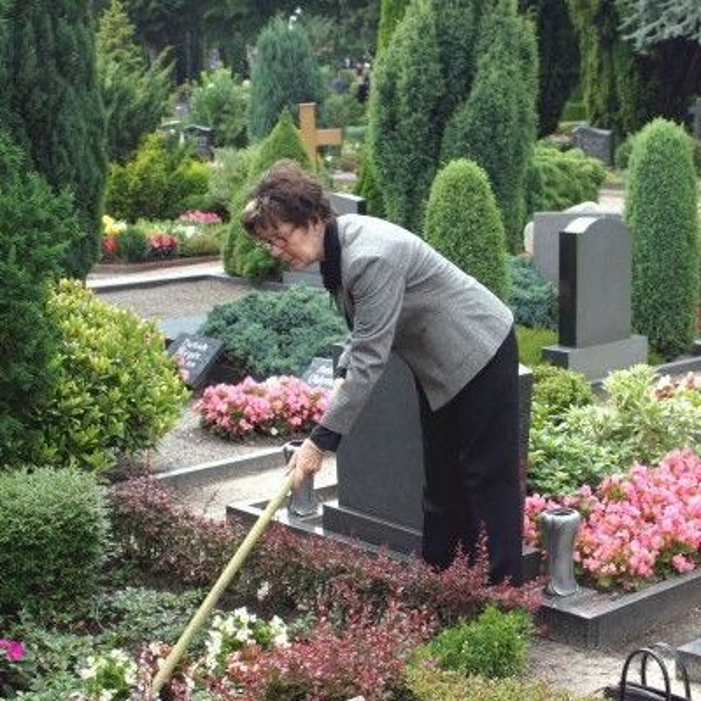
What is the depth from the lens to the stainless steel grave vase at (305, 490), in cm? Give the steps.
Edge pixels: (292, 440), (304, 518)
Actual span across the view ≈ 38.5 cm
Span in the image = sqrt((304 - 292)^2 + (518 - 440)^2) = 79 px
Focal length ≈ 1720 px
Distance from the camera = focal length * actual span / span in the image = 1720 * 38.5 / 79 = 838.2 cm
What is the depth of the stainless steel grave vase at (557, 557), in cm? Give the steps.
Edge pixels: (560, 506), (560, 597)
Actual span across the view ≈ 37.6 cm
Span in the image = 597 - 506 = 91 px
Distance from the camera = focal length * actual span / span in the image = 1720 * 37.6 / 91 = 710.7 cm
